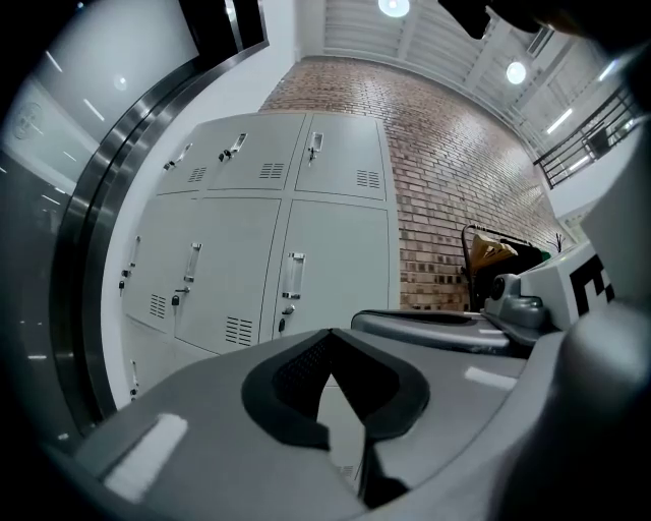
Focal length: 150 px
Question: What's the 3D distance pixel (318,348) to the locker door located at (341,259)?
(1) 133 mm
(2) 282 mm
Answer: (2)

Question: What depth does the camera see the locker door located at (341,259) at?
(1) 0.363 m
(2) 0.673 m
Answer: (1)

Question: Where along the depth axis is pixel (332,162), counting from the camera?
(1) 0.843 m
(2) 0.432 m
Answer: (2)

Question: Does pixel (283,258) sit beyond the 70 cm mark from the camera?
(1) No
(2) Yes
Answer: (1)

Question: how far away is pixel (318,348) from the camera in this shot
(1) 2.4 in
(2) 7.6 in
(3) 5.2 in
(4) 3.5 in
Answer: (4)

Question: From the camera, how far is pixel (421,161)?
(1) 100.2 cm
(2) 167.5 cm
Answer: (1)

